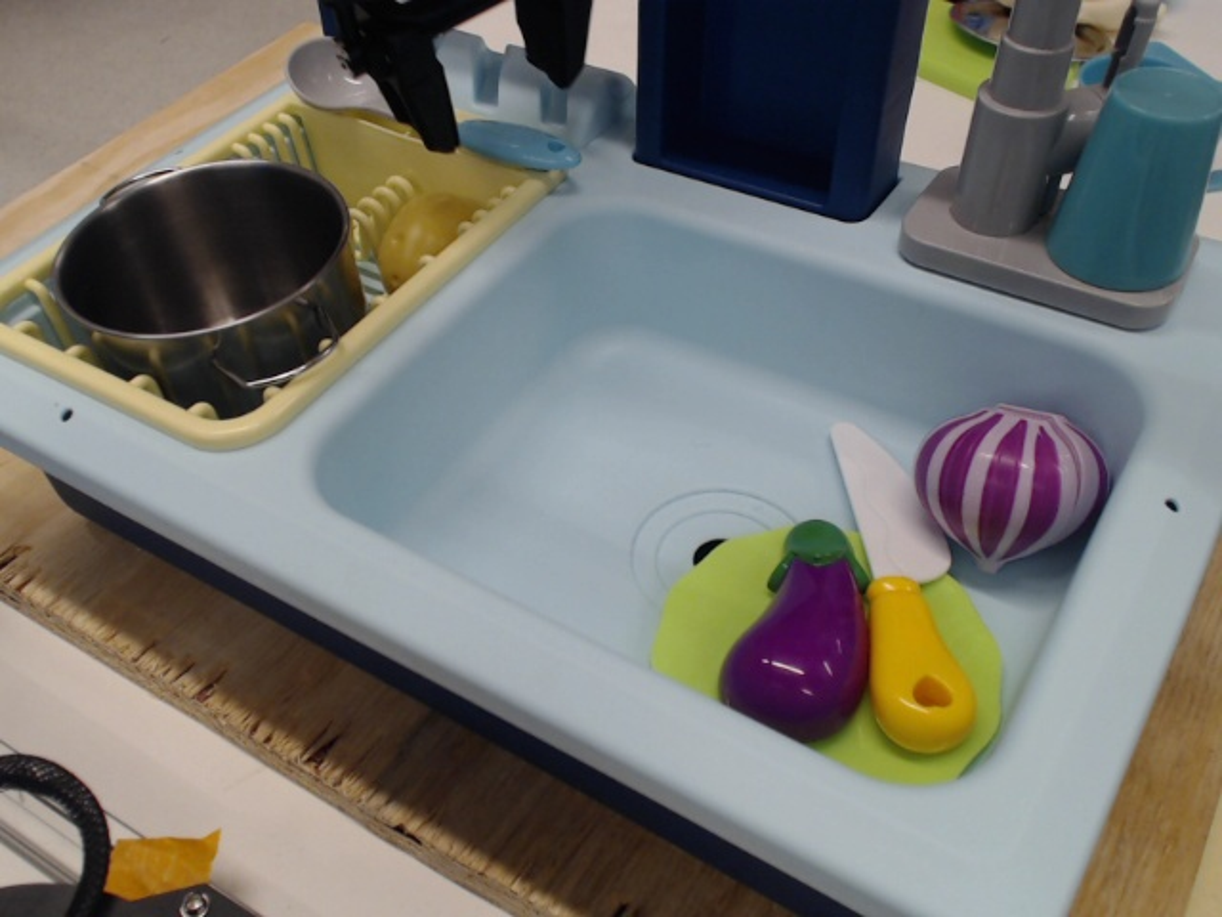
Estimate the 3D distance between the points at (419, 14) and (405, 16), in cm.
0.4
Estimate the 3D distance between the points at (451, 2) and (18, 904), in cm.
27.9
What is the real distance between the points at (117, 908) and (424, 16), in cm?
26.6
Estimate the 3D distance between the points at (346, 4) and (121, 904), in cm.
25.2
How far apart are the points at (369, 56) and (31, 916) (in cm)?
25.4
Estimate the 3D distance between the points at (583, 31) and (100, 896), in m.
0.302
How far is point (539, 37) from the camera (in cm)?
41.1
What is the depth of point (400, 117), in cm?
40.1
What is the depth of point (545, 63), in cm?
41.8
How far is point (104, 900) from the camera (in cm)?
25.6
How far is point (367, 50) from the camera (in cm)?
35.9
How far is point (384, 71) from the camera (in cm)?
36.6
